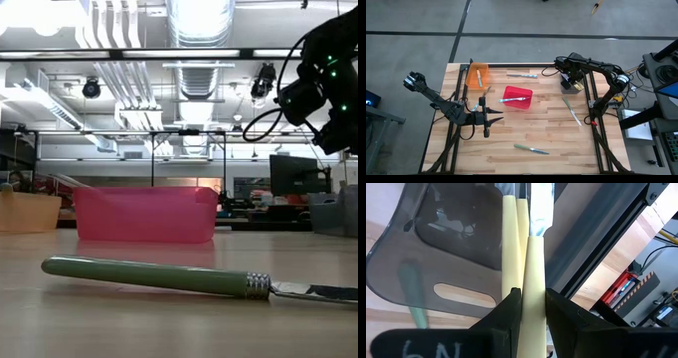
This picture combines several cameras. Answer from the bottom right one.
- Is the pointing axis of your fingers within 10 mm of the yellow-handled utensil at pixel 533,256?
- nope
